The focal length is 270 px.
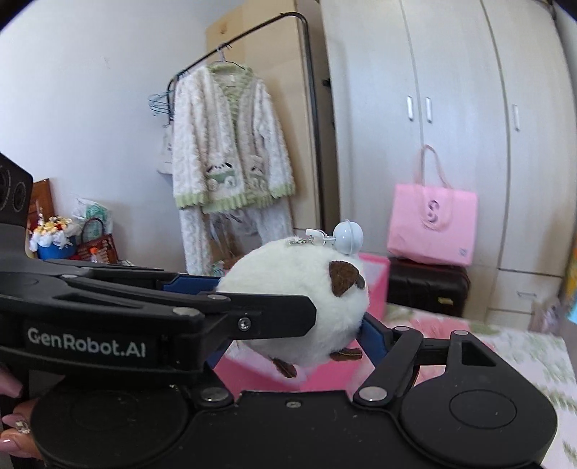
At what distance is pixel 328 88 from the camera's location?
3.800 feet

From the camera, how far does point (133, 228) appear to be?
133.1 cm

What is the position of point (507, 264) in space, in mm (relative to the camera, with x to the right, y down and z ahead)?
(856, 34, 821)

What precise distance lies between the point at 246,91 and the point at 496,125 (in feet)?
3.361

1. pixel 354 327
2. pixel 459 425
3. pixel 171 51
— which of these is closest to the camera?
pixel 459 425

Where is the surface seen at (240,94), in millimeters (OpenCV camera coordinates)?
(-226, -695, 996)

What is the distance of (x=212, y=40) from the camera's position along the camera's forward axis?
1300mm

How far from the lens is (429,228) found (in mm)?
845

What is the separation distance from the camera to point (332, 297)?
4.51 inches

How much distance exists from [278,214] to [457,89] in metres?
1.005

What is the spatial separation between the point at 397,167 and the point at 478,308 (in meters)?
0.689

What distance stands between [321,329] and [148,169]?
156.6cm

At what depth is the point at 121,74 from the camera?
100.4cm

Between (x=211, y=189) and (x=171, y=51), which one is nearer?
(x=211, y=189)

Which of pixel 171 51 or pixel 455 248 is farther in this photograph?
pixel 171 51

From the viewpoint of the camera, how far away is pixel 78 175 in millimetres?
1005

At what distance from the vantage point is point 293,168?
1.292 metres

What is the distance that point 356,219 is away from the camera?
110.8 cm

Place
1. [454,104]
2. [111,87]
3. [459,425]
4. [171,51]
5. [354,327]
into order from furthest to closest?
[171,51]
[111,87]
[454,104]
[354,327]
[459,425]

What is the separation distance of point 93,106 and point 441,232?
67.01 inches

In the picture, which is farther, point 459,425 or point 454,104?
point 454,104

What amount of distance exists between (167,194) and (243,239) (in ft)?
1.792

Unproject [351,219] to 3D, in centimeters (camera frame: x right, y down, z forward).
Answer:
(25.0, -15.4, 111.8)
